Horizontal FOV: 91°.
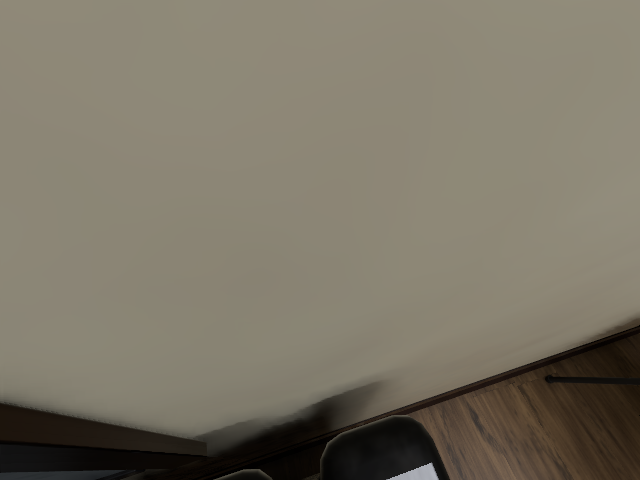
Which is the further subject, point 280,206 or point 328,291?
point 328,291

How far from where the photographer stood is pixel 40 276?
9.7 cm

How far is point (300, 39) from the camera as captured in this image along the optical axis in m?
0.065

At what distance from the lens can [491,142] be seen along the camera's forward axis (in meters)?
0.107

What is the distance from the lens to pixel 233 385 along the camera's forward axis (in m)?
0.249

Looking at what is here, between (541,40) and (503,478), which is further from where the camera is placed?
(503,478)

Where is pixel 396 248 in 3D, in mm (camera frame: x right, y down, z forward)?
(36, 4, 147)

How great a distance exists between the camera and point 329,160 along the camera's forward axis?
0.305 ft

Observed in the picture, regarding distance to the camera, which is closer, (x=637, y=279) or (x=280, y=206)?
(x=280, y=206)

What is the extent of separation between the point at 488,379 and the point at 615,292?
2.180 ft

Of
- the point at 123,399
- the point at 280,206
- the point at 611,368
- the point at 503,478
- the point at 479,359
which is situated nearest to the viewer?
the point at 280,206

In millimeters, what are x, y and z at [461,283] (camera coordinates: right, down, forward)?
(96, 29, 212)

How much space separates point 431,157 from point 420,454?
0.327 m

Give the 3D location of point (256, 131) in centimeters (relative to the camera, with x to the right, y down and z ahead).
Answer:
(-1.6, -2.7, 7.9)

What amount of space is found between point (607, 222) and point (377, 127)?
0.201 metres

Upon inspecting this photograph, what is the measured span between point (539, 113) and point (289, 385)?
289 mm

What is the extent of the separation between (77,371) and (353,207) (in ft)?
0.515

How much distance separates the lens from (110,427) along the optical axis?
9.16 inches

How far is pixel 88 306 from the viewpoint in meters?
0.116

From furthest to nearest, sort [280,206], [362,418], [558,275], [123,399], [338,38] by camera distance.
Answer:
[362,418], [558,275], [123,399], [280,206], [338,38]

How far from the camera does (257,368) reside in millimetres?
232

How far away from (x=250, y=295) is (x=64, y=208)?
0.079 metres

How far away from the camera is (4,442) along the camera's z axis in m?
0.153
